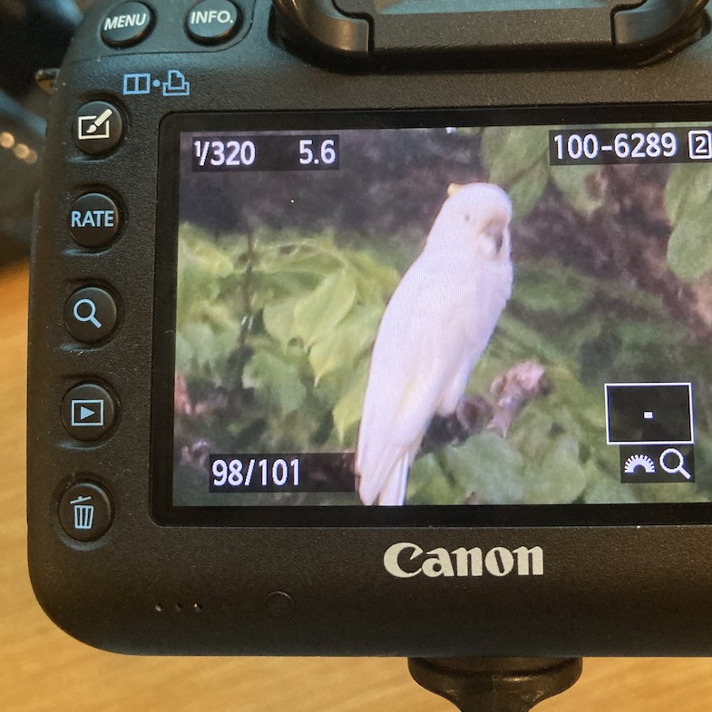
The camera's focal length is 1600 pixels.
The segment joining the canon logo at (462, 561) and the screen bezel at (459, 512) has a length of 6 millimetres.
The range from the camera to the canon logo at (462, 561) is 186 millimetres.
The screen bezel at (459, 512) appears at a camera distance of 186 millimetres.
